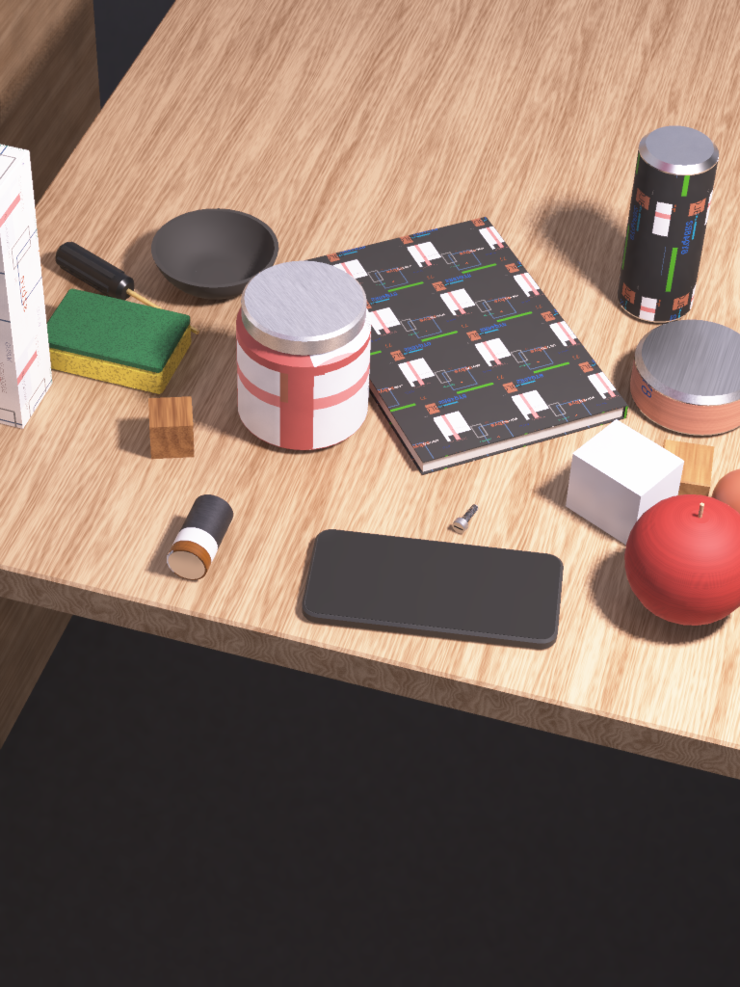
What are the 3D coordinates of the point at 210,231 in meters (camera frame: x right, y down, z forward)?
(-0.114, -0.187, 1.506)

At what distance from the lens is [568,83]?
66.11 inches

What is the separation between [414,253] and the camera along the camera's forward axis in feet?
4.918

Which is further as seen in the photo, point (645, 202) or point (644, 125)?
point (644, 125)

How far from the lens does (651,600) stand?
1.241m

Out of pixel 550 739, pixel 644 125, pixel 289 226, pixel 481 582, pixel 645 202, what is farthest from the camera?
pixel 550 739

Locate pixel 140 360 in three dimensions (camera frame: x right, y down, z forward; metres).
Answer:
(-0.151, -0.088, 1.389)

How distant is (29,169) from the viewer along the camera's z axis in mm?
1282

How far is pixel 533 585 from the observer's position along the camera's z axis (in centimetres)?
128.0

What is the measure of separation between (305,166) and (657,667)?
536 millimetres

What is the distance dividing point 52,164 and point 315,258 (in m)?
0.706

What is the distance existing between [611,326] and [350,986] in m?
0.950

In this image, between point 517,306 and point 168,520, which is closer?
point 168,520

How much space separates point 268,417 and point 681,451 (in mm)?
265

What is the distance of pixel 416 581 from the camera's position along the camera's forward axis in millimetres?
1279

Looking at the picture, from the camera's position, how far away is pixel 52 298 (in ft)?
4.826

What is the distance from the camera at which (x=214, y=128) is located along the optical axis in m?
1.621
